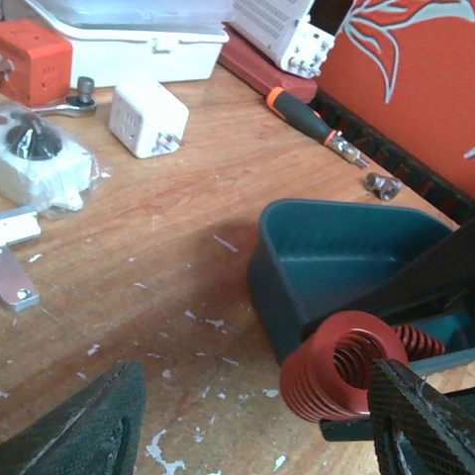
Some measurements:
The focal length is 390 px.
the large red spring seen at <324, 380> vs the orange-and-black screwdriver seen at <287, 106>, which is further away the orange-and-black screwdriver
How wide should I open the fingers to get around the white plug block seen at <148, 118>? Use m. approximately 0.077 metres
